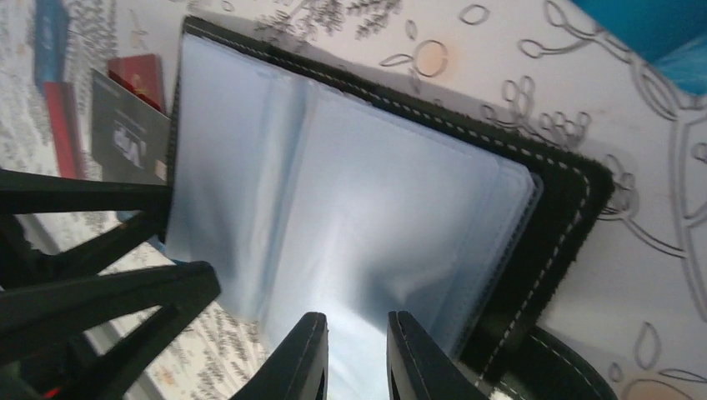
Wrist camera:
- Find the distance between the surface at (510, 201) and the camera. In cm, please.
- I'd estimate 7.9 centimeters.
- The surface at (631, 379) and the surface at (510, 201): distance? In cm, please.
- The distance is about 4.7 centimeters.
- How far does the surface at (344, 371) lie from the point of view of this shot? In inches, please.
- Maybe 4.6 inches.
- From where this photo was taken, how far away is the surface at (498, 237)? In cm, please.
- That's 8.2 centimeters.
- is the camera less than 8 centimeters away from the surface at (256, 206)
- No.
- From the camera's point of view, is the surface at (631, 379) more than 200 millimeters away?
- No.
